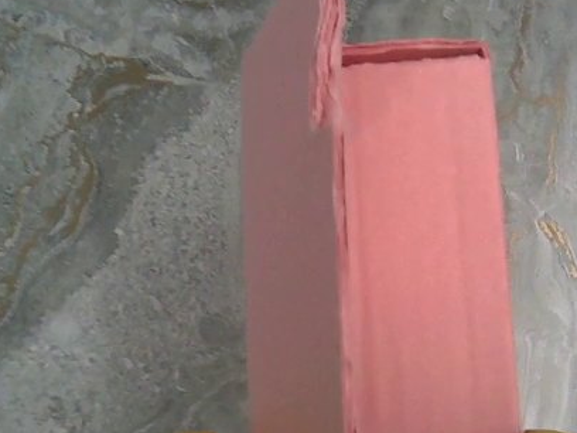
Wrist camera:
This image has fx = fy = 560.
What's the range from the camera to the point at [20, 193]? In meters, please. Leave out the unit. 0.220
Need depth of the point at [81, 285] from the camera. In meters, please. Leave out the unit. 0.209
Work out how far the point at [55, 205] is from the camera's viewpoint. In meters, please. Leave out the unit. 0.216
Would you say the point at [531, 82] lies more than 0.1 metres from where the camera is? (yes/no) Yes.
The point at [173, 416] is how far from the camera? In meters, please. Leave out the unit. 0.194
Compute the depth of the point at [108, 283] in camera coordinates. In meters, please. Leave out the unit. 0.207
